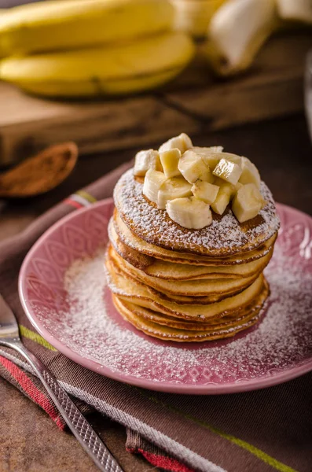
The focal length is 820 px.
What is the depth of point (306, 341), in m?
0.520
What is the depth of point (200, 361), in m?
0.503
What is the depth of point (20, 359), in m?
0.515
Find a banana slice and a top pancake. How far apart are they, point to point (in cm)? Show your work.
Banana slice: at (189, 212), depth ~ 48.8 cm
Top pancake: at (186, 238), depth ~ 49.1 cm
Offset across the image ~ 1.6 cm
Depth offset = 49.1 - 48.8 = 0.3 cm
Total distance = sqrt(offset across the image**2 + depth offset**2) = sqrt(1.6**2 + 0.3**2) = 1.6 cm
